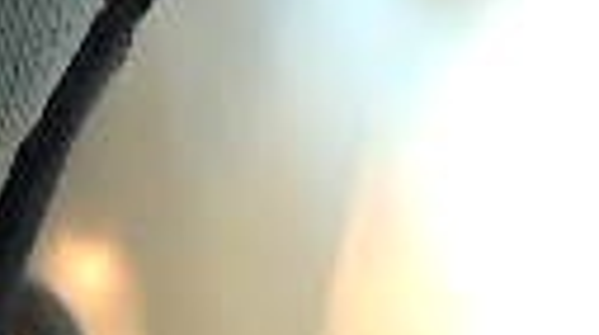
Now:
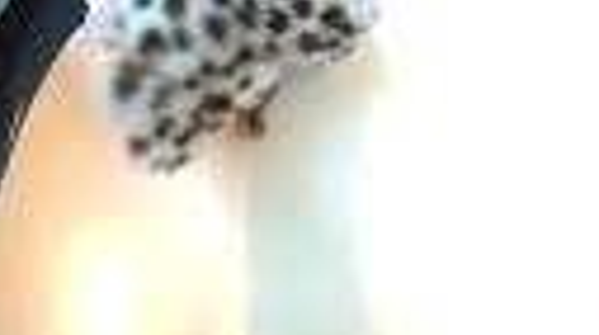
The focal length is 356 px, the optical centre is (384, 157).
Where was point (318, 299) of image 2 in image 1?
[536, 169]
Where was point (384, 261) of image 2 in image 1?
out of view
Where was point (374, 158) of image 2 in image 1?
out of view
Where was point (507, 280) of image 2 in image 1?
out of view
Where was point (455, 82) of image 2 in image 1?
out of view
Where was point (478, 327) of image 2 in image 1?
out of view
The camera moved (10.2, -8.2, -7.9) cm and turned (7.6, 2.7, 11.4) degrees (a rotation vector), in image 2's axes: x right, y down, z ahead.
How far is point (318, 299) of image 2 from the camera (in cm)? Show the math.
Same point in image 1: (536, 169)
Lens distortion: too large to triangulate
Depth ≈ 22.2 cm
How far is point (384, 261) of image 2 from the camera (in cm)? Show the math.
Same point in image 1: out of view, so can't triangulate
Depth ≈ 24.4 cm
